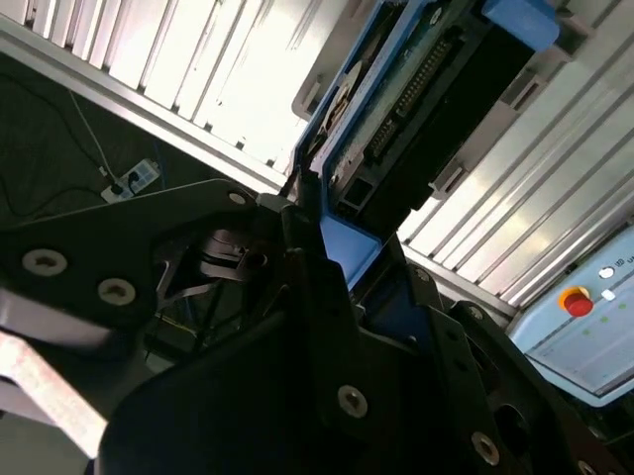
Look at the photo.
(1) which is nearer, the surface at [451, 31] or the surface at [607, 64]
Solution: The surface at [451, 31]
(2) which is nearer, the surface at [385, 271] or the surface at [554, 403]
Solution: The surface at [554, 403]
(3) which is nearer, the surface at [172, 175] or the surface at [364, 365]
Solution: The surface at [364, 365]
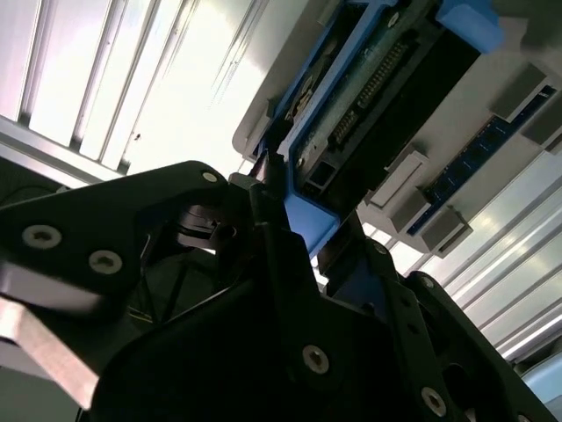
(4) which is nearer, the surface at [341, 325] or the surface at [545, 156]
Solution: The surface at [341, 325]
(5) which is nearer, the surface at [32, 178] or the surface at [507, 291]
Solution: The surface at [507, 291]
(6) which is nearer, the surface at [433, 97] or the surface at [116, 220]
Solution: The surface at [116, 220]
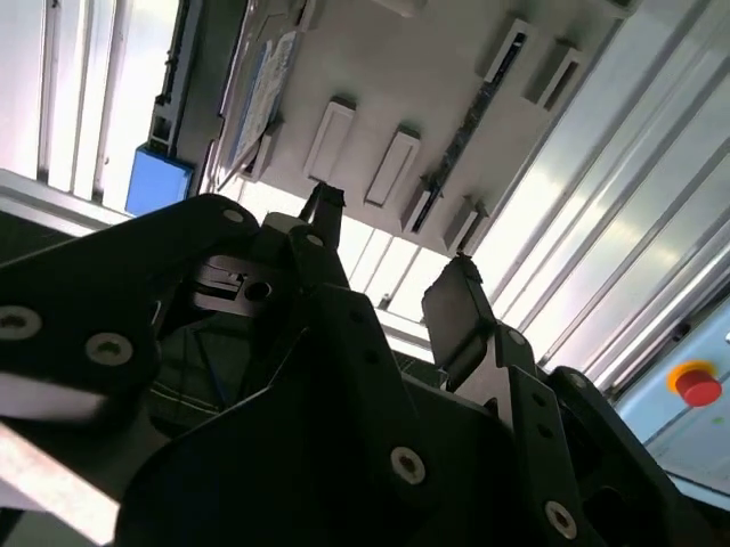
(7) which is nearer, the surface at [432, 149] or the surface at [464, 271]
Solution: The surface at [464, 271]
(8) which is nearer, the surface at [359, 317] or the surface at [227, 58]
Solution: The surface at [359, 317]
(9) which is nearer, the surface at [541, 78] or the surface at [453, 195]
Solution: The surface at [541, 78]
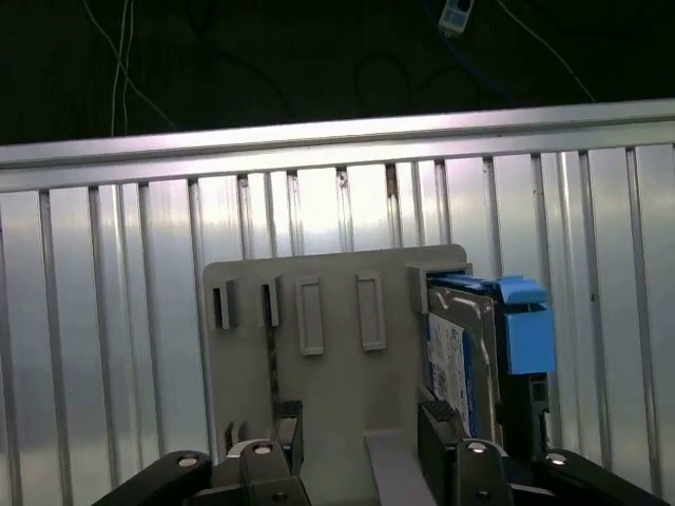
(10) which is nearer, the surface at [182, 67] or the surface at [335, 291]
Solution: The surface at [335, 291]
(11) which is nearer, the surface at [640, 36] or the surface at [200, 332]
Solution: The surface at [200, 332]
